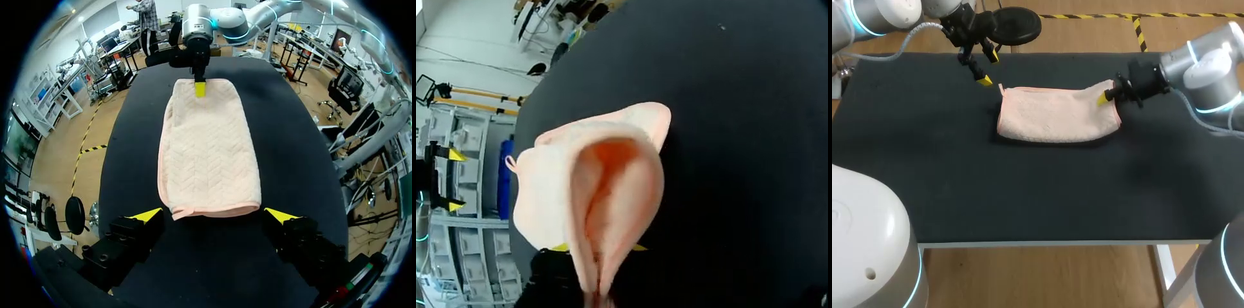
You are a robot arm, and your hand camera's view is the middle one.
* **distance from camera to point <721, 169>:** 10.1 cm.
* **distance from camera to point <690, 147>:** 12.0 cm.
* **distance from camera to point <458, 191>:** 117.2 cm.
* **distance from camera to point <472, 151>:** 142.2 cm.
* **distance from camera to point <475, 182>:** 136.1 cm.
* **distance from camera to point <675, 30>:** 13.4 cm.
